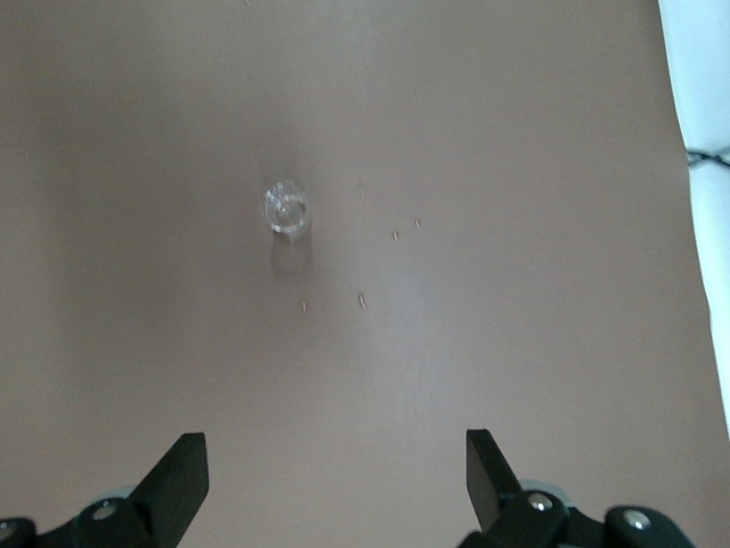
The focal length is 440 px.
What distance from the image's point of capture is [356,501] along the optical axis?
0.512 metres

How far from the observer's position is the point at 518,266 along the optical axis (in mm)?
528

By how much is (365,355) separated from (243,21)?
0.431 meters

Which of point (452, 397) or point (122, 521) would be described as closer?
point (122, 521)

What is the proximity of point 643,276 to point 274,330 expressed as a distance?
44.9 centimetres

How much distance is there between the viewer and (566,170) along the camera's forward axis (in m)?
0.534

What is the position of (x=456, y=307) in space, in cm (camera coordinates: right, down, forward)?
(10.6, 3.8, 52.5)

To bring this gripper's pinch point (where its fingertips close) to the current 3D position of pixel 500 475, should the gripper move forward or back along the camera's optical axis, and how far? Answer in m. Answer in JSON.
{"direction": "back", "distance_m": 0.046}

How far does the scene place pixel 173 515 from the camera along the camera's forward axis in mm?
123

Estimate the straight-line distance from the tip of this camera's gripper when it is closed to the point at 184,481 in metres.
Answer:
0.055

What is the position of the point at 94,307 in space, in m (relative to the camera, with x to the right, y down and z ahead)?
(-0.322, 0.037, 0.515)

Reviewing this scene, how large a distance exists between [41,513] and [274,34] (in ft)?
2.048

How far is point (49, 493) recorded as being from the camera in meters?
0.505

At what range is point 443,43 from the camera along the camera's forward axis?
1.763 feet

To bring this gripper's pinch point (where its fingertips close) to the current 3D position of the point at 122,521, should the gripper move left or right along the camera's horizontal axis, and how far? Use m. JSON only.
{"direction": "left", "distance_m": 0.045}

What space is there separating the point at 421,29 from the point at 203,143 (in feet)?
0.983

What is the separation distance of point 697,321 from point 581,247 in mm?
167

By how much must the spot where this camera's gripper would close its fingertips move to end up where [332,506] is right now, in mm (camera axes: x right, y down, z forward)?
(-30, 209, 348)

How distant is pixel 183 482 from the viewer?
5.08 inches

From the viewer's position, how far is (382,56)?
53.5 cm

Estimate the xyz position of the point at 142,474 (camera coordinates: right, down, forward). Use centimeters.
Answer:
(-26.2, 23.1, 50.8)

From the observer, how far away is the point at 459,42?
53.8 cm

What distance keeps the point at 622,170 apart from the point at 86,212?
25.51 inches

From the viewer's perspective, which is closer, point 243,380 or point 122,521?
point 122,521
